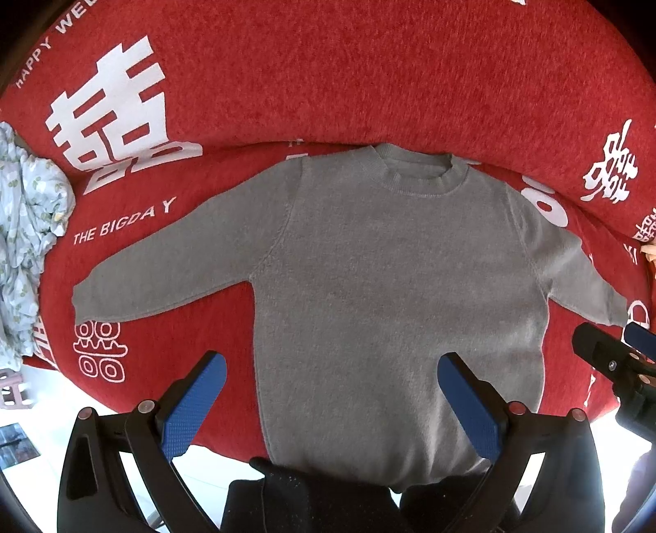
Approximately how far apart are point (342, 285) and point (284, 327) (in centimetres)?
7.5

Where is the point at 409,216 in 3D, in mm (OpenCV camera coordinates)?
(94, -72, 281)

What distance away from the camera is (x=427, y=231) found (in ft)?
0.910

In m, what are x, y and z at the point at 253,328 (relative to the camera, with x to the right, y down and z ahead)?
(-0.081, 0.054, 0.262)

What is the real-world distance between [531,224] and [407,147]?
214mm

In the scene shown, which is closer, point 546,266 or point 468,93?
point 468,93

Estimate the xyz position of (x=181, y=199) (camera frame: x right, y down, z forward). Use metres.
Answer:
(-0.204, -0.110, 0.298)

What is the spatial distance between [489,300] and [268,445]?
1.004ft

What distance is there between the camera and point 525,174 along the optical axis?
0.904 ft

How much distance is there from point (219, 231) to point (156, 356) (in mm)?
183

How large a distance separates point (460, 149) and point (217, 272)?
0.337 m

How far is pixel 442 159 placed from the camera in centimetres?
29.3

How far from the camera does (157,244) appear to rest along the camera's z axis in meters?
0.283

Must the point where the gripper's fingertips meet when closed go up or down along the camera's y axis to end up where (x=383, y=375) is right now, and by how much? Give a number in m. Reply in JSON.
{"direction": "down", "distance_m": 0.064}

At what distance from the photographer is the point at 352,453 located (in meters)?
0.232

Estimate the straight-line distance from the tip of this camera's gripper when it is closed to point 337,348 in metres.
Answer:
0.125

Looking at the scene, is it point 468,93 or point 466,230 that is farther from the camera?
point 466,230

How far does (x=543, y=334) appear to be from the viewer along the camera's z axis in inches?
9.54

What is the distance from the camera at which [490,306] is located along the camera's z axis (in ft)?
0.839

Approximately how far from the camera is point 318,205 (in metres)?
0.286

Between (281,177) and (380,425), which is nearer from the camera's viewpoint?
(380,425)

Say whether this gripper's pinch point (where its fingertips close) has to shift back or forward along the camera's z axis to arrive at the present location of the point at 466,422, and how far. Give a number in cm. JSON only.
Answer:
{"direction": "back", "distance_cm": 5.5}

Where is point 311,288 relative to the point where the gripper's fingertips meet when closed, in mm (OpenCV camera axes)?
(-17, -23, 134)

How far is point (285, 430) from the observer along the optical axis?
239 millimetres

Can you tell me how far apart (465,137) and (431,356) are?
0.257m
